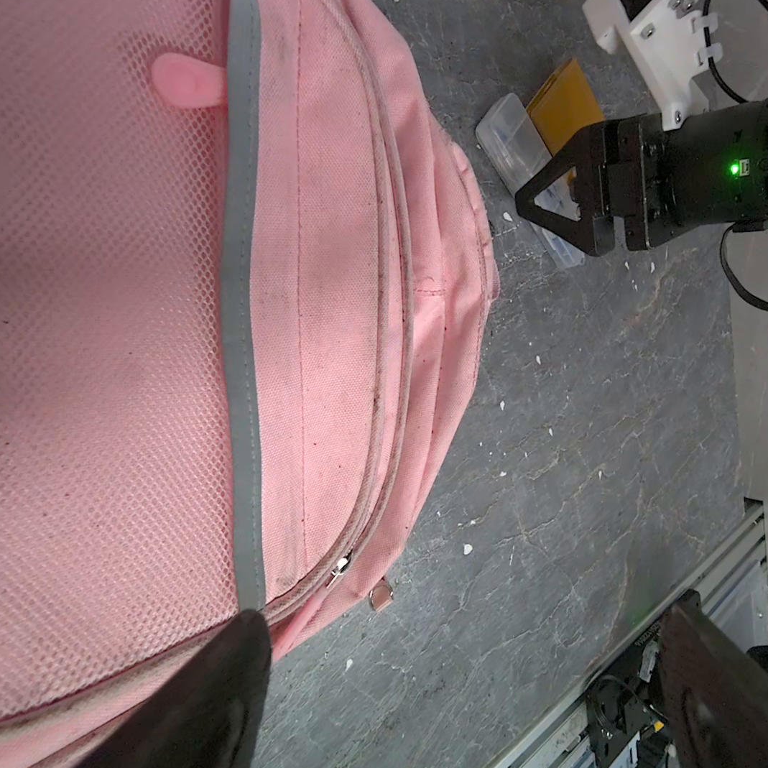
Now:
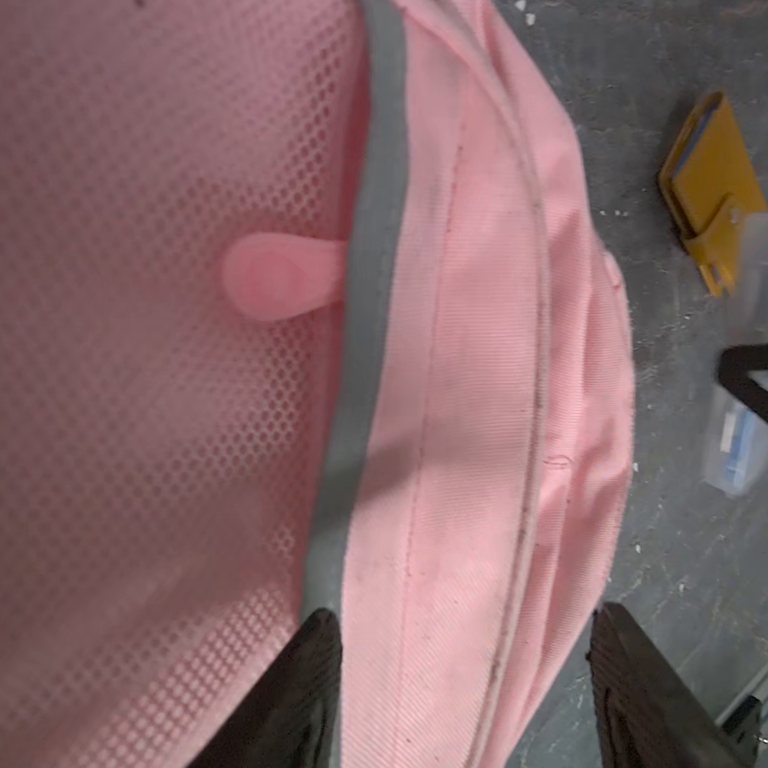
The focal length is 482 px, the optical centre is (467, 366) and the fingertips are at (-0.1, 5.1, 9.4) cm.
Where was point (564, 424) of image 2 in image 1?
[431, 263]
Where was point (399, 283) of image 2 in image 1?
[263, 97]
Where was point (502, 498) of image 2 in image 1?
[362, 265]
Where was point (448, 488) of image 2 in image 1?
[322, 256]
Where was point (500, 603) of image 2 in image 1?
[373, 347]
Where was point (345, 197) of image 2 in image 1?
[223, 41]
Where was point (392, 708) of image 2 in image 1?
[297, 407]
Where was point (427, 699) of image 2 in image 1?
[327, 417]
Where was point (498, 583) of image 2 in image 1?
[369, 330]
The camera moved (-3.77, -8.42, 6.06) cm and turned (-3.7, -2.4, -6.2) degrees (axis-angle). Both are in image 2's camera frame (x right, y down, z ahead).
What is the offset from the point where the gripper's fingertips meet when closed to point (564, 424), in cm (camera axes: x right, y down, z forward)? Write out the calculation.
Same point in image 1: (431, 263)
Lens distortion: small
With the camera's turn undone = (431, 263) rotated by (3.7, 2.4, 6.2) degrees = (464, 228)
Shift in y = 228 − 424 = -196 px
Pixels from centre = 228 − 366 = -138 px
Depth = (focal length × move down − pixels from centre × move ahead) / shift = (482 × (-8.42) − (-138) × 6.06) / (-196) = (-4058.44 − (-836.28)) / (-196) = -3222.16 / (-196) = 16.4 cm
Right of the camera = (x − centre x) × depth / focal length = (564 − 467) × 16.4 / 482 = 3.3 cm
Down from the camera = (y − centre y) × depth / focal length = (424 − 366) × 16.4 / 482 = 2.0 cm
From the fingertips = (right, down, depth) − fingertips = (3.3, 2.0, 16.4) − (-0.1, 5.1, 9.4) = (3.4, -3.1, 7.0) cm
Between the fingers? no
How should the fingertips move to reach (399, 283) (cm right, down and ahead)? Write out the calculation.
Same point in image 1: (263, 97)
Lens distortion: small, but non-square pixels can throw off triangulation
Estimated depth ≈ 9.4 cm
Right of the camera = (x − centre x) × depth / focal length = (399 − 467) × 9.4 / 482 = -1.3 cm
Down from the camera = (y − centre y) × depth / focal length = (283 − 366) × 9.4 / 482 = -1.6 cm
From the fingertips = (right, down, depth) − fingertips = (-1.3, -1.6, 9.4) − (-0.1, 5.1, 9.4) = (-1.2, -6.7, 0.0) cm
Between the fingers? no
